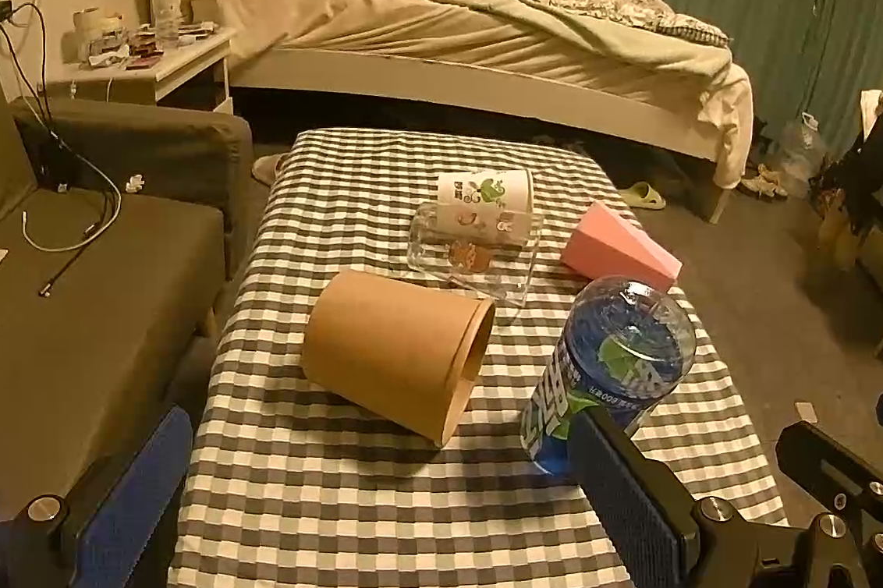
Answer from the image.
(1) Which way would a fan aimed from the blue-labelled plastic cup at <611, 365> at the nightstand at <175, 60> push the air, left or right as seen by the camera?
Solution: left
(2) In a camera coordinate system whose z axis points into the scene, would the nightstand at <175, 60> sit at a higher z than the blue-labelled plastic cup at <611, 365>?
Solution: yes
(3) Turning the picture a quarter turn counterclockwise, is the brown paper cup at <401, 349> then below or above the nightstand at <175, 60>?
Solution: above
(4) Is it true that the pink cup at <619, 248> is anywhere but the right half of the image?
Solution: no
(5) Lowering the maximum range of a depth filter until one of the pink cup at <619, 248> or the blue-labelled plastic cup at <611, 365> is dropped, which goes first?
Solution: the pink cup
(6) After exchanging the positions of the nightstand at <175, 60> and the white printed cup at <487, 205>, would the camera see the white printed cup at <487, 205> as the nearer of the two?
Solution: no
